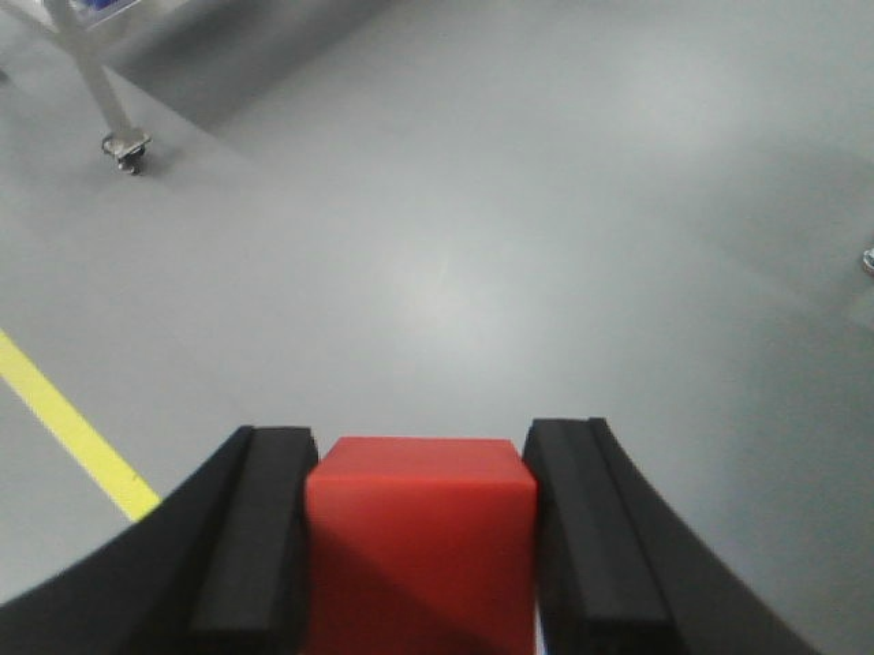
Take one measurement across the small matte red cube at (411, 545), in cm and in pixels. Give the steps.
Physical span: about 3.6 cm
Edges: (310, 545), (532, 547)
Apparent span = sqrt((532 - 310)^2 + (547 - 545)^2) = 222 px
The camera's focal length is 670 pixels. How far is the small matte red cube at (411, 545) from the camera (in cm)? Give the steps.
Distance = focal length * physical span / apparent span = 670 * 3.6 / 222 = 10.9 cm
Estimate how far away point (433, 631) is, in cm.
11.0
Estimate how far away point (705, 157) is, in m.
1.610
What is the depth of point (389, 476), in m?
0.107
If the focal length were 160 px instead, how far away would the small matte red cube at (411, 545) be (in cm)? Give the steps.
Distance = focal length * physical span / apparent span = 160 * 3.6 / 222 = 2.6 cm
